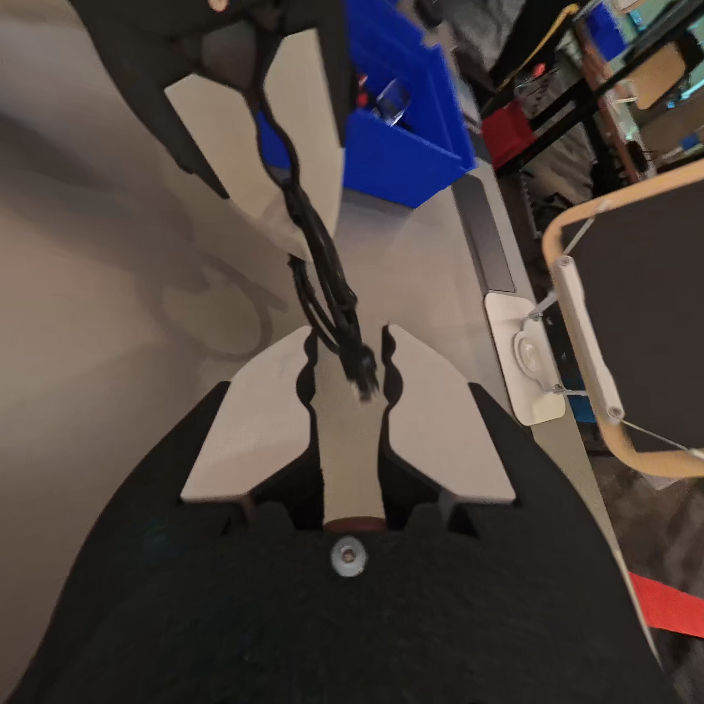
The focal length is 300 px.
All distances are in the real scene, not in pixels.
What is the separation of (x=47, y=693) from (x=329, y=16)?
194mm

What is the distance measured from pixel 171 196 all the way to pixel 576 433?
27.67 inches

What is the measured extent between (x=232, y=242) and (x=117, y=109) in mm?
147

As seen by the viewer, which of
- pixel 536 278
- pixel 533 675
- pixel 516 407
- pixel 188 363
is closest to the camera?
pixel 533 675

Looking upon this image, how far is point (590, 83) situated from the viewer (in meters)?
1.83

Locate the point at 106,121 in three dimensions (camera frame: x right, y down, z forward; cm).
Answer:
(-21.5, -20.1, 25.9)

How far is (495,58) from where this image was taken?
1004 millimetres

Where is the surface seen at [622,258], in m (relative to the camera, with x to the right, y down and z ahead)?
(0.324, -0.112, 0.354)

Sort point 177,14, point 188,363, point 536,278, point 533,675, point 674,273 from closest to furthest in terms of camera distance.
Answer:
point 533,675
point 177,14
point 188,363
point 674,273
point 536,278

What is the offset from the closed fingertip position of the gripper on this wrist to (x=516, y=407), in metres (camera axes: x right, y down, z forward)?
(0.256, 0.096, 0.316)

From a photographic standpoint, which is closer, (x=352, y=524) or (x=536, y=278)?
(x=352, y=524)

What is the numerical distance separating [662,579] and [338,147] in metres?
3.12

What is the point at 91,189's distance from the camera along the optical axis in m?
0.24

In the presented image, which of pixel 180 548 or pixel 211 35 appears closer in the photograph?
pixel 180 548

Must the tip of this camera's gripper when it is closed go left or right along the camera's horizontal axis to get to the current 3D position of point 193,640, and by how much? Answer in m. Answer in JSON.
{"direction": "left", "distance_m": 0.021}

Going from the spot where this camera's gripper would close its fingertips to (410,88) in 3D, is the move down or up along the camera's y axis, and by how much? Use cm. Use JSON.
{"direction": "up", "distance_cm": 40.5}

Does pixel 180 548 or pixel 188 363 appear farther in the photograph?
pixel 188 363

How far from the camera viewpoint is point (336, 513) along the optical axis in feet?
0.89

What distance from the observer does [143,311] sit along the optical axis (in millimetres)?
236

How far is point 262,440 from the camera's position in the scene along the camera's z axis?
0.07 meters

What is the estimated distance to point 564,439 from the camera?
20.29 inches

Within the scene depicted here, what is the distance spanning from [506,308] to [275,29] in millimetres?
514

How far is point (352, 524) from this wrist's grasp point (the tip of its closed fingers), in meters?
0.21

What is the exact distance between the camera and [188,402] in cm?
23.6

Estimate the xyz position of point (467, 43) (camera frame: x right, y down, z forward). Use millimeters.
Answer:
(368, -985, 943)

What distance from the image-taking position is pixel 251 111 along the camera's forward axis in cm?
12.3

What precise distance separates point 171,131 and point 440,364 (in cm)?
13.9
